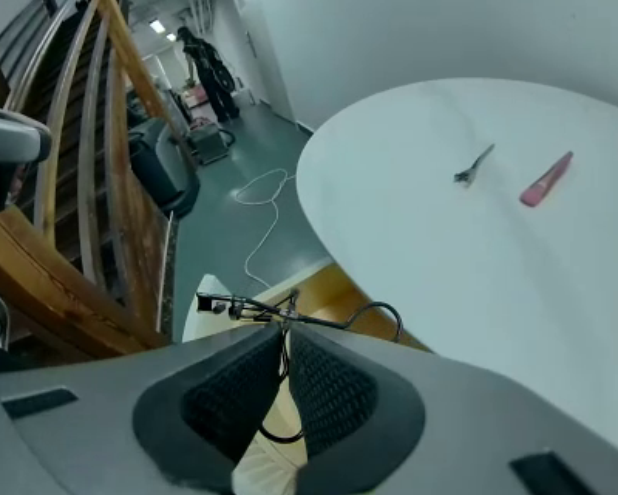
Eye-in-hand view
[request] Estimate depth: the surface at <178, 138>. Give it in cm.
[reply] The surface at <178, 138> has a depth from the camera of 179.3 centimeters.
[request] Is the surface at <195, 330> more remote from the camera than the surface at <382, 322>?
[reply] no
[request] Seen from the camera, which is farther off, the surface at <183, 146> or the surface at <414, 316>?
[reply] As for the surface at <183, 146> and the surface at <414, 316>, the farther away is the surface at <183, 146>.
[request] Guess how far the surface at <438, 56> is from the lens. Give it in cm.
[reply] Looking through the camera, the surface at <438, 56> is about 53.7 centimeters away.
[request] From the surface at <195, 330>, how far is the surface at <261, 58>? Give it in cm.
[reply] A string stretched from the surface at <195, 330> to the surface at <261, 58> would measure 300.2 centimeters.
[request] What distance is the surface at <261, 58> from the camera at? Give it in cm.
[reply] In camera coordinates, the surface at <261, 58> has a depth of 213.3 centimeters.
